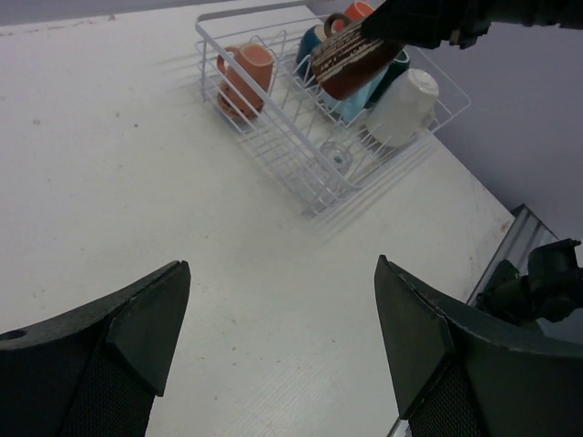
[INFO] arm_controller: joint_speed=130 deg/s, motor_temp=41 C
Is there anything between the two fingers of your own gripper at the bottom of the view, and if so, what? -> No, nothing is between them.
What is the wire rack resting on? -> The wire rack is resting on a white table.
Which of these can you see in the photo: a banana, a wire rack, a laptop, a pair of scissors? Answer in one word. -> Rack
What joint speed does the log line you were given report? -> The log line reports a joint speed of 130 deg/s.
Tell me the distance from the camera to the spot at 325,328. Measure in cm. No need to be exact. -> 43 cm.
